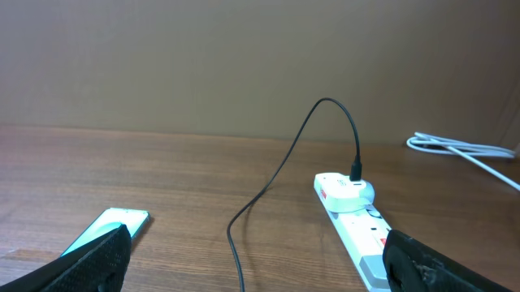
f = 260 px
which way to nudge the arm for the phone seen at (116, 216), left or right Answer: left
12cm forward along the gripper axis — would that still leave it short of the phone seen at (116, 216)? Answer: Yes.
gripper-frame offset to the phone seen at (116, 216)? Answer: Left: 19.8cm / down: 17.0cm / forward: 21.8cm.
